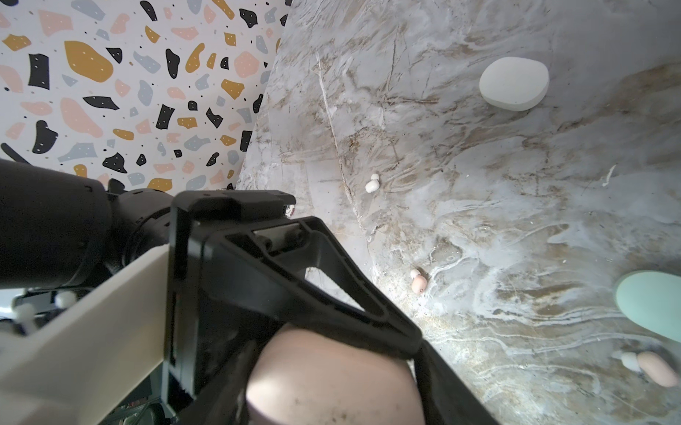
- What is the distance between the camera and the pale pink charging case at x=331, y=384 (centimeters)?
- It's 7.5 cm away.
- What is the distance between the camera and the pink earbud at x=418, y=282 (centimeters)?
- It's 30.3 cm away.
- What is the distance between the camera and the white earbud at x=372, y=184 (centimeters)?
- It's 35.6 cm away.
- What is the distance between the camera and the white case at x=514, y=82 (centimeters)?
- It's 24.6 cm away.
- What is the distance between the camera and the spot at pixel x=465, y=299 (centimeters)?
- It's 27.9 cm away.
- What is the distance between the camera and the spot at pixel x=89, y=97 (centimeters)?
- It's 46.7 cm away.
